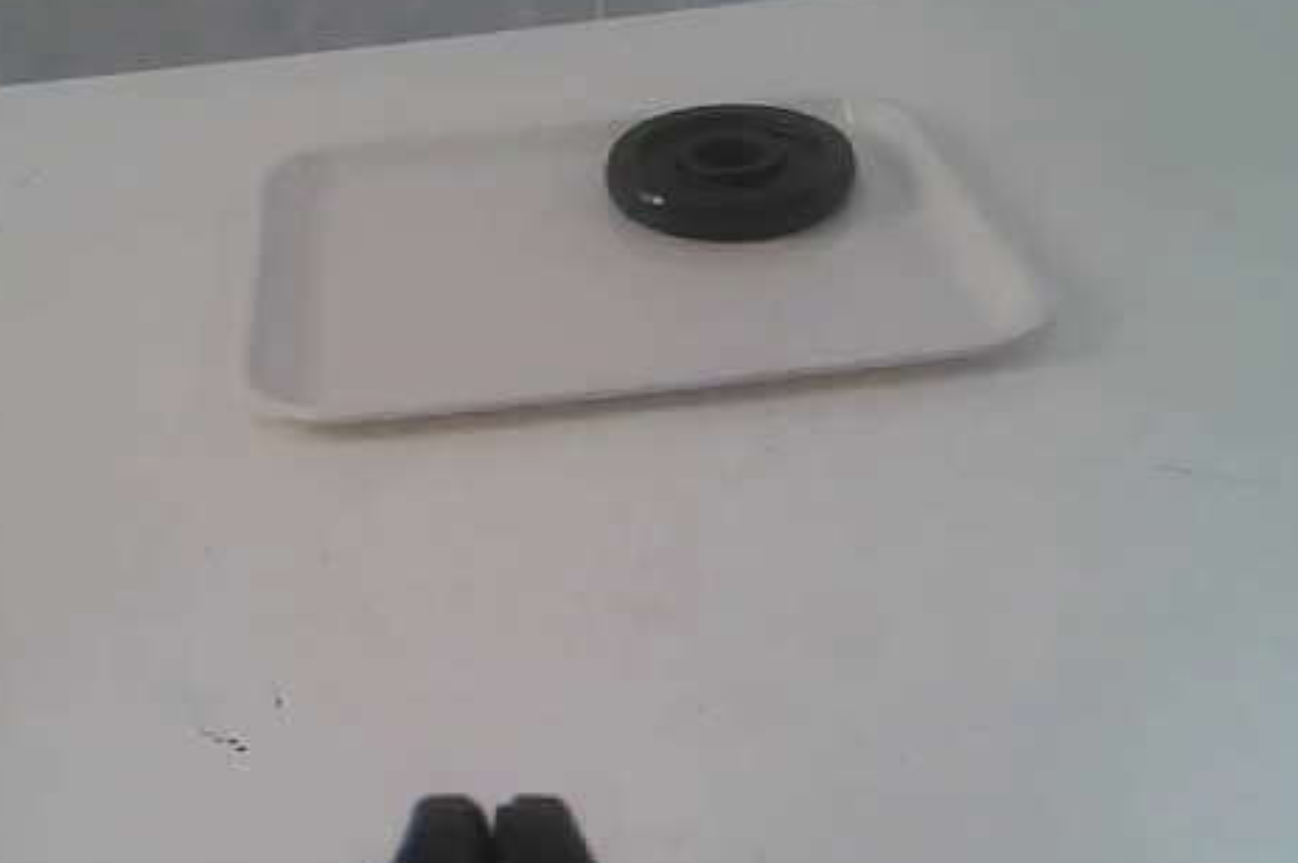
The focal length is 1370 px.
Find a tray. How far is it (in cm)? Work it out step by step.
Location: (475, 284)
Endpoints: (257, 292), (988, 224)
Apparent size = √((988 − 257)² + (292 − 224)²) = 734 px
Actual size ≈ 25.5 cm
Distance from the camera = focal length × actual size ÷ apparent size = 1370 × 25.5 ÷ 734 = 47.6 cm
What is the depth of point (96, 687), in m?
0.353
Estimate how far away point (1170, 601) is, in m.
0.347
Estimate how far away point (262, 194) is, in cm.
53.8
